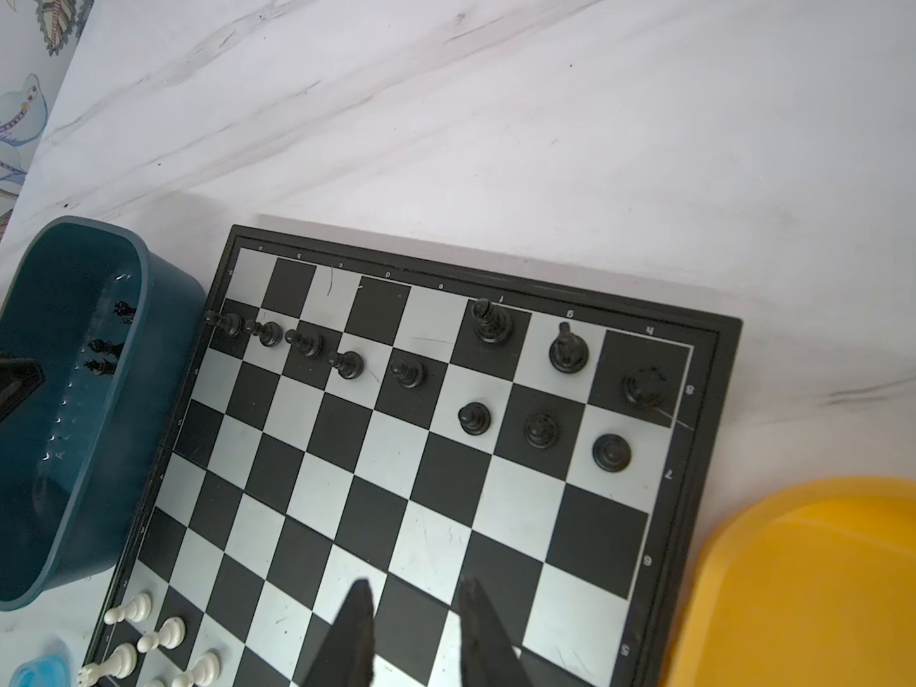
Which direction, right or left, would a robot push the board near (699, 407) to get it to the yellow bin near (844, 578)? right
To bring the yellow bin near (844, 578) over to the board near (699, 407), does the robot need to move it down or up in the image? up
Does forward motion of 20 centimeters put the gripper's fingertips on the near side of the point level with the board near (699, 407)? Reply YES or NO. NO
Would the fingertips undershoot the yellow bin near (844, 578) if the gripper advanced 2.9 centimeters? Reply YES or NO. YES
